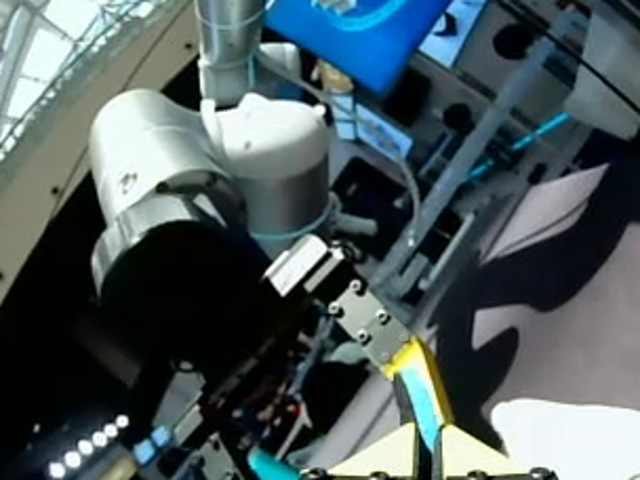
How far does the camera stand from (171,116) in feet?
1.107

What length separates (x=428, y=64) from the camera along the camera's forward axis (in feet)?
13.039

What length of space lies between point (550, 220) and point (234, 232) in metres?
0.446

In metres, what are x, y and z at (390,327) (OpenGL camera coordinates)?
(0.028, -0.036, -0.179)

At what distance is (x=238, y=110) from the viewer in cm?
38.5

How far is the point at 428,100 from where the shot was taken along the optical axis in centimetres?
412.9

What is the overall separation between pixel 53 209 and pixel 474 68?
4.958 meters

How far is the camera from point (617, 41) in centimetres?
140.2

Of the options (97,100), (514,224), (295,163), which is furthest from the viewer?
(97,100)

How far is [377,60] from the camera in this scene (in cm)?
148.9

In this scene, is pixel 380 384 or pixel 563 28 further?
pixel 563 28

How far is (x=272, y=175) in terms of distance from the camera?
0.357 metres

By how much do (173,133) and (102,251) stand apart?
0.490 ft

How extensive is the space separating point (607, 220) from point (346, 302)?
30.9 centimetres

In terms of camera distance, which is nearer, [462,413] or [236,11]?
[462,413]

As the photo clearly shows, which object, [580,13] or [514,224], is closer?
[514,224]

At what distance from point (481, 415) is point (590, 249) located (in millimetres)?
192

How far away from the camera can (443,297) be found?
2.611 ft

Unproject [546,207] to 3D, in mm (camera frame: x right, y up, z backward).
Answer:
(309, 48, -556)

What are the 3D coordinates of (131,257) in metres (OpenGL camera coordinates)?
(-0.080, -0.007, -0.176)

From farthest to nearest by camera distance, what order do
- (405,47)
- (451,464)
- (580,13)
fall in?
(580,13) > (405,47) > (451,464)

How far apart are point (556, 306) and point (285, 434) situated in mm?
1976

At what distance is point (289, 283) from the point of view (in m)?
0.208
